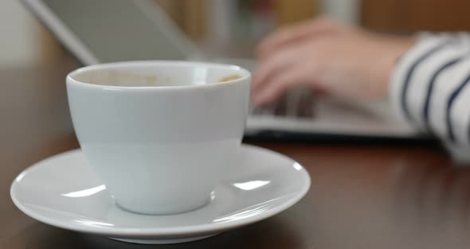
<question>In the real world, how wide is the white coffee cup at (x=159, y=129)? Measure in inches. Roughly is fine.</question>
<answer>3 in</answer>
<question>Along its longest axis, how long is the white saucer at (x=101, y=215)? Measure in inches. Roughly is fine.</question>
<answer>6 in</answer>
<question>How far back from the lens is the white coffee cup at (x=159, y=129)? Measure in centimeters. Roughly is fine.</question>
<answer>37 cm</answer>
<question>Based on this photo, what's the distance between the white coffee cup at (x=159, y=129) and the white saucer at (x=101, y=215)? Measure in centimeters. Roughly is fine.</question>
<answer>5 cm</answer>
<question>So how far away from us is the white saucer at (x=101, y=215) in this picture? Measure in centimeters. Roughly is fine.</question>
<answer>39 cm</answer>
